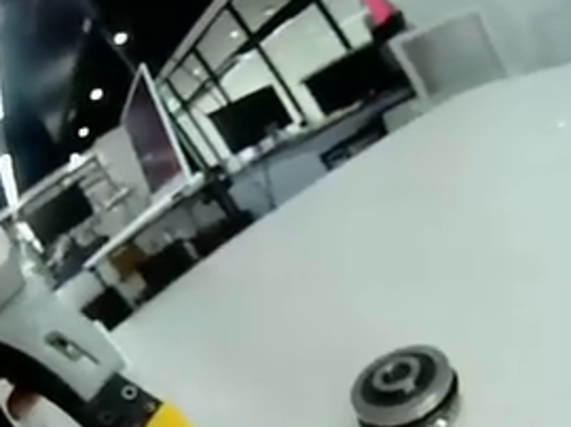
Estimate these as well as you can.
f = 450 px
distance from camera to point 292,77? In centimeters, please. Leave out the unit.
319.3
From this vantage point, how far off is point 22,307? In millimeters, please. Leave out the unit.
153
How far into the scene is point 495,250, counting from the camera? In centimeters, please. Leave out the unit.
24.8
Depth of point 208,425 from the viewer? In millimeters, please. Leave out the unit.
227
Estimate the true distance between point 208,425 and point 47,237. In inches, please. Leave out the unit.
112.0
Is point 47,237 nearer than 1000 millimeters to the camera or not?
Nope
